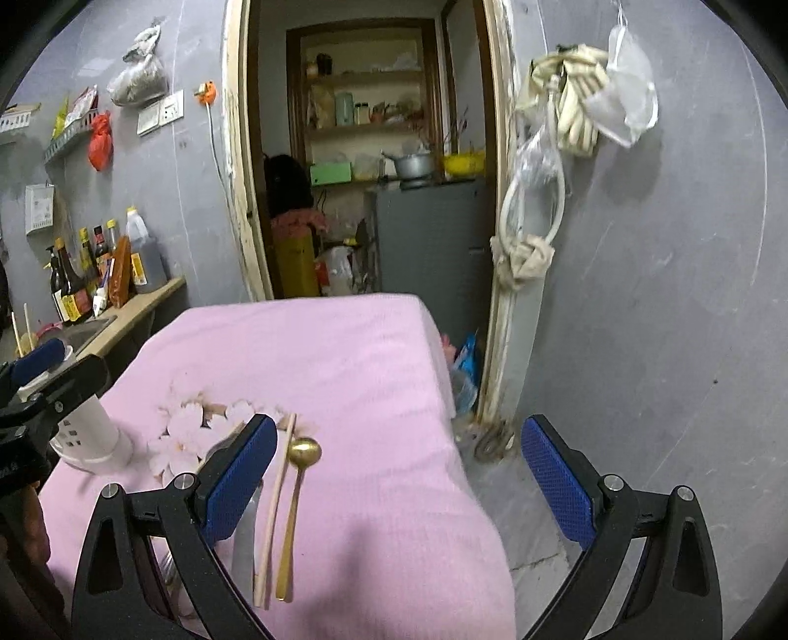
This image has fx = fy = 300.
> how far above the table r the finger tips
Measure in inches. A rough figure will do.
roughly 4 inches
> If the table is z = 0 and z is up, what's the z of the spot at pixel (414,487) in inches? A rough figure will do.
roughly 0 inches
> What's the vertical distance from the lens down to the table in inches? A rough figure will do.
roughly 8 inches
